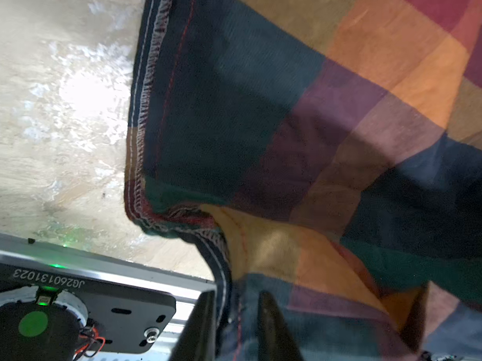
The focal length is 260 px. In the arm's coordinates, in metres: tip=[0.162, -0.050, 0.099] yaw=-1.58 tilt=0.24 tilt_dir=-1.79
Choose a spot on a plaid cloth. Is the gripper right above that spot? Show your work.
Plaid cloth: at (378, 138)
Spot straight below the gripper: (228, 288)
Error right in the picture ≈ 0.116 m
Error up in the picture ≈ 0.015 m
Picture right, in the arm's axes = (cos(yaw), sin(yaw)) = (cos(-1.58), sin(-1.58)) = (-0.009, -1.000)
Picture up, in the arm's axes = (-sin(yaw), cos(yaw)) = (1.000, -0.009)
Move = error right × picture right + error up × picture up = 0.116 × (-0.009, -1.000) + 0.015 × (1.000, -0.009) = (0.014, -0.116) m
New position = tip + move = (0.162, -0.050) + (0.014, -0.116) = (0.176, -0.166) m
Length of the move = √(0.014² + (-0.116)²) = 0.117 m
Lined up (within 0.02 m)? 0.117 ≥ 0.02, so no
